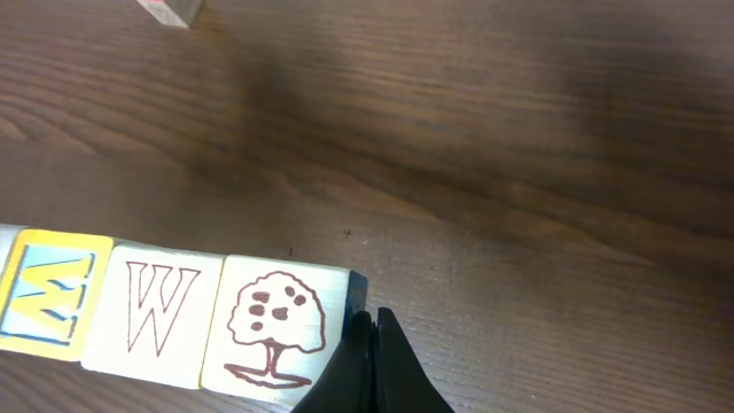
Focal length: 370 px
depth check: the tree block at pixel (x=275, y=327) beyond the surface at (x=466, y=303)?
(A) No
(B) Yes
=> (A) No
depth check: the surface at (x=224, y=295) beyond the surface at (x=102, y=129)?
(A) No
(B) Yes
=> (A) No
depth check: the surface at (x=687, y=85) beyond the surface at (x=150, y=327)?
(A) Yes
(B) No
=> (A) Yes
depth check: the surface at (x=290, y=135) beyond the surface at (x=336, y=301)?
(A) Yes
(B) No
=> (A) Yes
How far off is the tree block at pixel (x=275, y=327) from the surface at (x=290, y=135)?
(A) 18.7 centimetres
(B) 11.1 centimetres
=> (A) 18.7 centimetres
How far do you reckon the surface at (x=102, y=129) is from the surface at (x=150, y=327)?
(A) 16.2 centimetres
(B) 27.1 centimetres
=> (B) 27.1 centimetres
